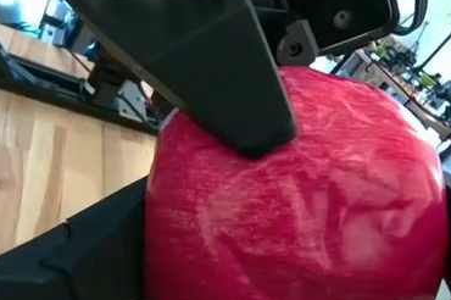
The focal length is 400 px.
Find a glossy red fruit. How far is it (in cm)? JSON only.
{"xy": [298, 235], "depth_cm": 7.5}
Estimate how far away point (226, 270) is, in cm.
7.4
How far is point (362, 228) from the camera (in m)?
0.08
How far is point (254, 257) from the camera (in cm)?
7.4
